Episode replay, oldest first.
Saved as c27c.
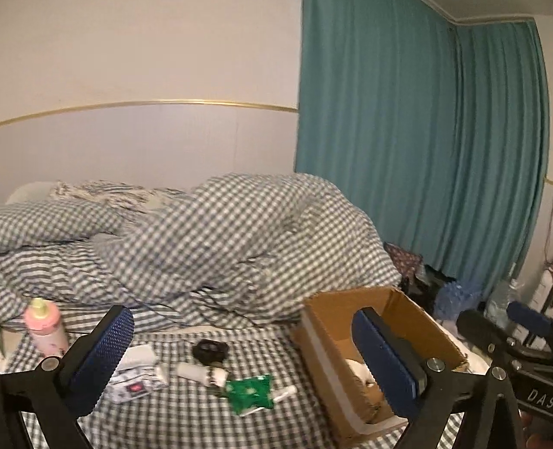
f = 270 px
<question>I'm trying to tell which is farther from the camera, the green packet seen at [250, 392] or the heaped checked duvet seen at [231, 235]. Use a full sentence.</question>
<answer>In terms of distance to the camera, between the green packet seen at [250, 392] and the heaped checked duvet seen at [231, 235] the larger belongs to the heaped checked duvet.</answer>
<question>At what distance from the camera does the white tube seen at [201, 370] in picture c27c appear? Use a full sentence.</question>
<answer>Measured from the camera, the white tube seen at [201, 370] in picture c27c is 427 mm away.</answer>
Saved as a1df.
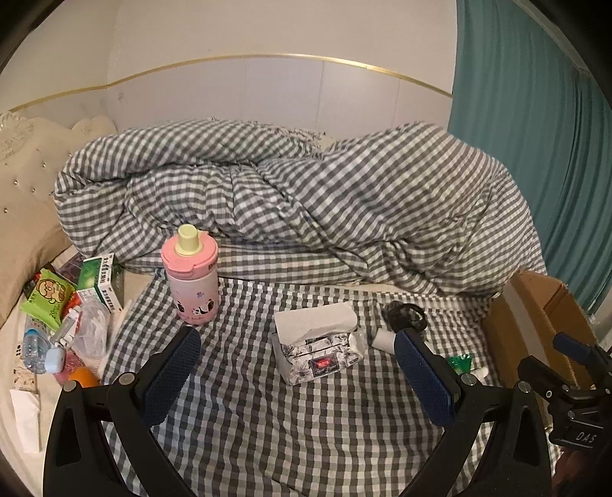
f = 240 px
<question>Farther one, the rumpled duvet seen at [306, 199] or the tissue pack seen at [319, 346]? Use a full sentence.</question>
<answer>Of the rumpled duvet seen at [306, 199] and the tissue pack seen at [319, 346], the camera is farther from the rumpled duvet.</answer>
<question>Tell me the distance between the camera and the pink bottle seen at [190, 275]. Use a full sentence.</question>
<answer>The estimated depth of the pink bottle seen at [190, 275] from the camera is 286 mm.</answer>
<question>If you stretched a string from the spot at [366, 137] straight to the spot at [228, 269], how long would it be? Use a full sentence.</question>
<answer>The spot at [366, 137] and the spot at [228, 269] are 335 mm apart.</answer>
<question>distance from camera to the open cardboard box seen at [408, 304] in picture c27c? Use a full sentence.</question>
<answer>The distance between the lens and the open cardboard box seen at [408, 304] in picture c27c is 504 mm.</answer>
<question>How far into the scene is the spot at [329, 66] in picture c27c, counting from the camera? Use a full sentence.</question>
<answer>The range from the camera to the spot at [329, 66] in picture c27c is 1372 mm.</answer>
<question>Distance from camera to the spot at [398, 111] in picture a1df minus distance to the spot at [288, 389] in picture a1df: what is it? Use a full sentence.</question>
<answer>Taking the spot at [288, 389] in picture a1df as the reference, the spot at [398, 111] in picture a1df is farther away by 666 mm.</answer>
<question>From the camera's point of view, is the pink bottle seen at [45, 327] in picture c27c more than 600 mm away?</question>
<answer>no</answer>
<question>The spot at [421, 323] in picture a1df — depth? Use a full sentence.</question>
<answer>Relative to the camera, the spot at [421, 323] in picture a1df sits at a depth of 350 mm.</answer>
